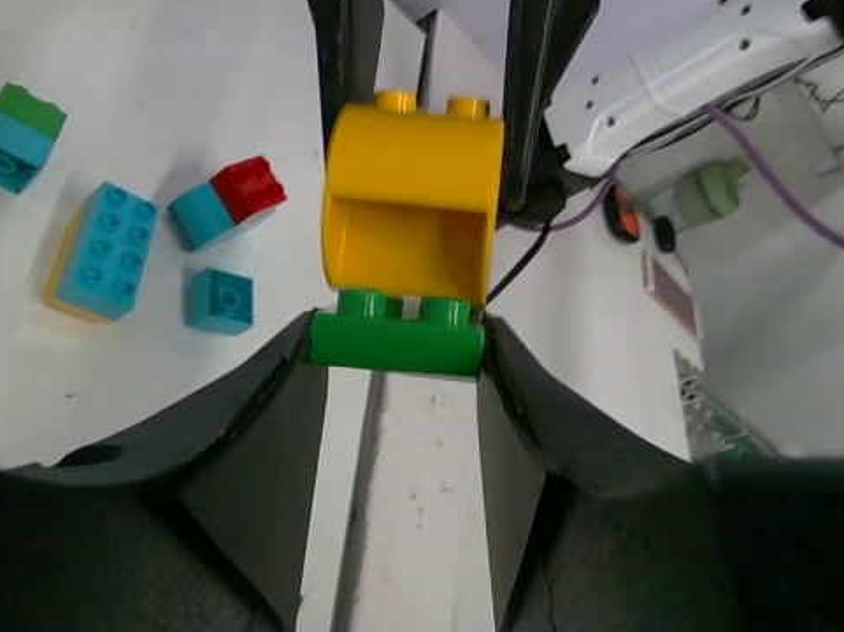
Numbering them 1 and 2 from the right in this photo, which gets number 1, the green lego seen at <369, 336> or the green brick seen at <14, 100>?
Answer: The green lego
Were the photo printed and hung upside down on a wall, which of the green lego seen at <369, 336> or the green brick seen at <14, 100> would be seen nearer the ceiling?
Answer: The green lego
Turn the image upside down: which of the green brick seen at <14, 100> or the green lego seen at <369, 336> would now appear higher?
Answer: The green lego
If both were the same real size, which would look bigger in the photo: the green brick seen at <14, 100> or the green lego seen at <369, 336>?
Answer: The green lego
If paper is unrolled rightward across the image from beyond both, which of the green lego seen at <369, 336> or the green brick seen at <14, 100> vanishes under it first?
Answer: The green brick
